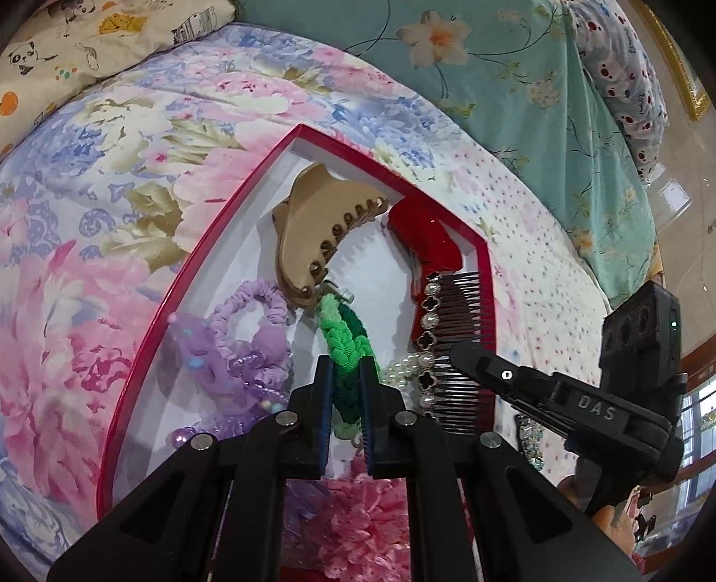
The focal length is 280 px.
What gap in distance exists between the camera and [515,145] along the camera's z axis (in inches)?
15.35

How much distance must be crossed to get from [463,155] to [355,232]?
11.09 inches

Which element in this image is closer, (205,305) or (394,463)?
(394,463)

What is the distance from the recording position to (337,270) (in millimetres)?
185

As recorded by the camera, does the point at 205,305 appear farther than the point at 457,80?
No

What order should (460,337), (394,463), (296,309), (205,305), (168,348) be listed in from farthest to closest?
(460,337), (296,309), (205,305), (168,348), (394,463)

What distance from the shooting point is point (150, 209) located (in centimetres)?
12.9

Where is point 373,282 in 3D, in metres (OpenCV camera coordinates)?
(0.011, -0.006, 0.196)

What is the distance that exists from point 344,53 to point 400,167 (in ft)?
0.694

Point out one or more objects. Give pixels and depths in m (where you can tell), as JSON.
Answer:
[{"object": "purple scrunchie", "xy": [241, 339]}, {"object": "pearl band", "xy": [403, 371]}, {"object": "red-rimmed tray", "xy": [196, 272], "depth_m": 0.122}, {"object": "fluffy pink scrunchie", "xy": [362, 520], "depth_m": 0.094}, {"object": "green braided hair tie", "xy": [347, 344]}, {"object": "dark hair comb", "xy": [453, 339], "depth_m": 0.177}]

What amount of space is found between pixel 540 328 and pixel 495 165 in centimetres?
27.6

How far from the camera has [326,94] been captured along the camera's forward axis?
28.4cm

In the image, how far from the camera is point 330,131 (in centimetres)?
24.9

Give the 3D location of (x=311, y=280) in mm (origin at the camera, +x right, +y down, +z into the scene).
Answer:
(-24, -6, 146)

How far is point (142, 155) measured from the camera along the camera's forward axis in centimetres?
13.8

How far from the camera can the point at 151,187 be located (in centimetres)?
13.4

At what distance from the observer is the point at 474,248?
0.267m

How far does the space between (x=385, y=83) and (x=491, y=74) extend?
0.173 metres
